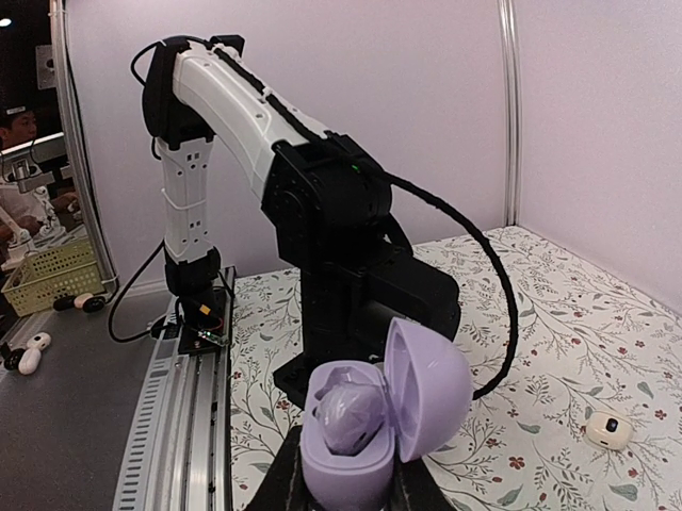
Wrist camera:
[request] how far away is the purple charging case @ x=424, y=388 from the white case @ x=611, y=430
[reply] 14.2 inches
[request] At what distance from the camera does the purple charging case @ x=424, y=388 appear?
[reply] 2.5 inches
[request] Pixel x=194, y=341 — depth?
[reply] 20.6 inches
[request] Which is farther from the spot the photo was taken from, pixel x=501, y=14 or the white case @ x=611, y=430?
[reply] Pixel x=501, y=14
[request] What is the direct line distance between pixel x=230, y=437 and pixel x=239, y=405?
[reply] 1.9 inches
[request] Which is the more distant of pixel x=583, y=315 and pixel x=230, y=437?
[reply] Pixel x=583, y=315
